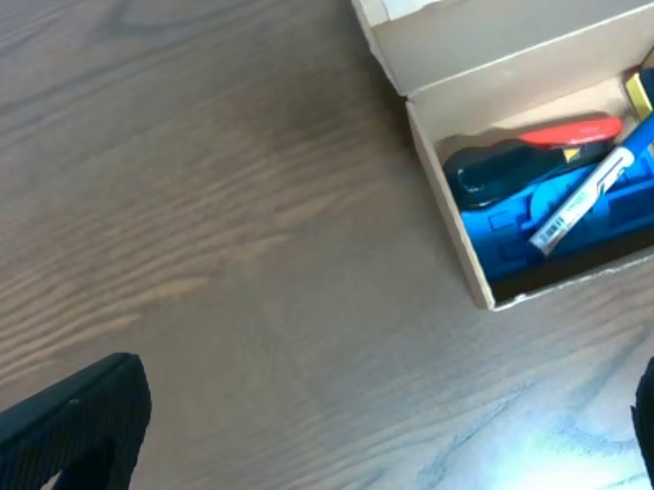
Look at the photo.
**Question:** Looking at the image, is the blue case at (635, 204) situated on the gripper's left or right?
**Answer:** I'd say right.

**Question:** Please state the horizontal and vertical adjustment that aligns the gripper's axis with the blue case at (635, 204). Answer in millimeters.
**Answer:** The alignment correction needed for the blue case at (635, 204) in the end effector's frame is 174 millimeters to the right and 96 millimeters down.

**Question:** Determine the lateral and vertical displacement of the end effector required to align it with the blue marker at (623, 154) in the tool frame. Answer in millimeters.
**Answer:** It's 161 millimeters to the right and 60 millimeters down.

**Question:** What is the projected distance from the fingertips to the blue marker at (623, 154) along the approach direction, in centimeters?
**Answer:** 26.6 centimeters from the fingertips.

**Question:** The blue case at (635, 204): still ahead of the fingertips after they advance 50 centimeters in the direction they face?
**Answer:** no

